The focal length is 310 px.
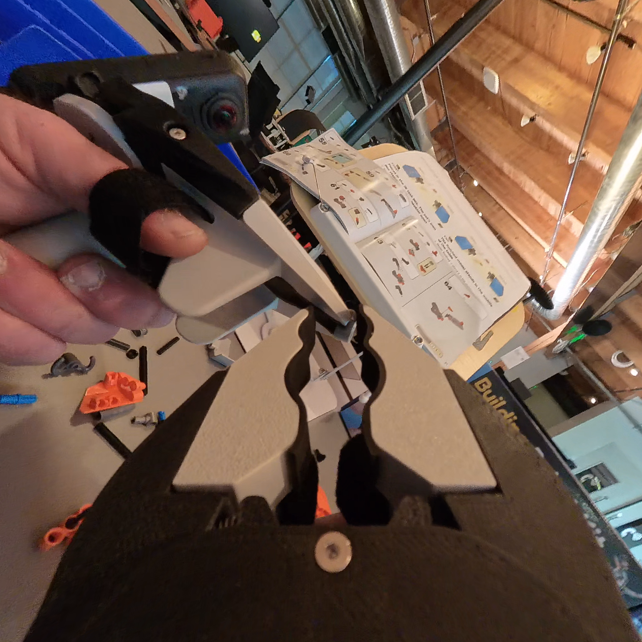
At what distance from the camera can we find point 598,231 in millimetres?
3013

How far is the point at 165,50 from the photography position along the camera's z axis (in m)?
1.28

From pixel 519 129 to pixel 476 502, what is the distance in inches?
227.91

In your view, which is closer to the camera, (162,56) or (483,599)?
(483,599)

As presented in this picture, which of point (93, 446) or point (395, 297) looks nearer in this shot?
point (93, 446)

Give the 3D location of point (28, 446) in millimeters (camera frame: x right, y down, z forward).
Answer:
(-157, 69, 172)

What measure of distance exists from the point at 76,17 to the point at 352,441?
0.60 m

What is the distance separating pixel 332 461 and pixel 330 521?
0.353 feet

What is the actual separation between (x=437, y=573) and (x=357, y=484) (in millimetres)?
278

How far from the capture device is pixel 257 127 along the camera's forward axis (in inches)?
100.33

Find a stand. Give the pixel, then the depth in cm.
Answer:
(344, 256), 36.9 cm

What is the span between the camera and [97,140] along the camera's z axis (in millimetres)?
139

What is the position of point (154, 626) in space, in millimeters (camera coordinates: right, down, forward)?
(-22, 41, 41)

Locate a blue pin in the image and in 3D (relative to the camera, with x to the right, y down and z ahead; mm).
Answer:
(16,398), at (-166, 44, 176)

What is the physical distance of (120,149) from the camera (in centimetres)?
13.6

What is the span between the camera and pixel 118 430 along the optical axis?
213 millimetres

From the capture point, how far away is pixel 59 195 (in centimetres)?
12.4

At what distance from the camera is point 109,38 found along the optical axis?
16.94 inches

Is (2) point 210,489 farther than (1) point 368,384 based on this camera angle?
No
